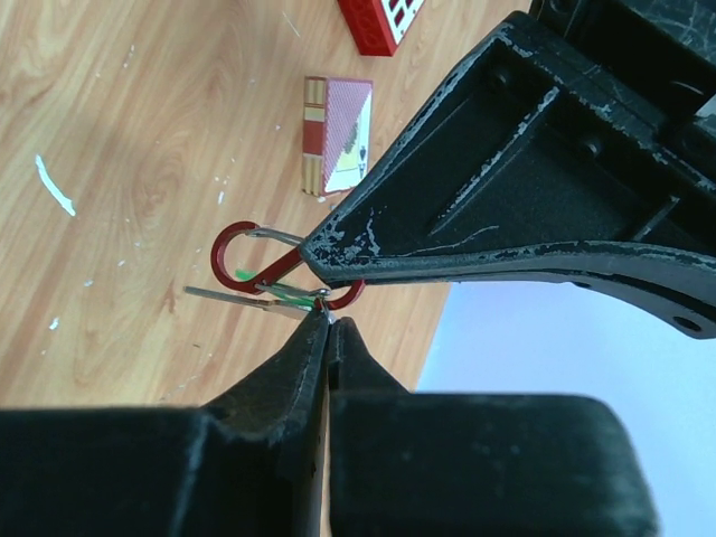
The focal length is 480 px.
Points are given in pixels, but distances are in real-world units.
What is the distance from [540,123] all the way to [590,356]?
617 mm

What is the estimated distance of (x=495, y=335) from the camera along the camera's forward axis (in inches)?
28.41

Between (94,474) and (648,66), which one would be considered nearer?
(94,474)

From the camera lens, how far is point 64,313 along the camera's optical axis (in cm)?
25.1

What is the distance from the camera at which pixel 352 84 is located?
1.232 feet

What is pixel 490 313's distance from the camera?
2.404ft

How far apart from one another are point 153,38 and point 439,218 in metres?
0.212

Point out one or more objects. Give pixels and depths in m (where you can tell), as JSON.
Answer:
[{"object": "green key", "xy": [292, 295]}, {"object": "small striped card", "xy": [337, 134], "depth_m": 0.375}]

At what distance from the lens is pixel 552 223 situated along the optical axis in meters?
0.125

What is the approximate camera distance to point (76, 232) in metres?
0.245

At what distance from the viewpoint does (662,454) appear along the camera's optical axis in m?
0.599

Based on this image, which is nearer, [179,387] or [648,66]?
[648,66]

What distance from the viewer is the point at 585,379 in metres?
0.656

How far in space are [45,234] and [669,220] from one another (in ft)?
0.848

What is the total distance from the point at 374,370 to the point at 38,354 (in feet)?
0.743

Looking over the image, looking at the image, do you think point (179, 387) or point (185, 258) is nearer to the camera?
point (185, 258)

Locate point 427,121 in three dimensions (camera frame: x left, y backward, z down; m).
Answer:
(-0.019, -0.130, -0.040)

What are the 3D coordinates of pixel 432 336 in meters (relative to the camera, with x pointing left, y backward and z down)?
(-0.113, -0.736, 0.103)
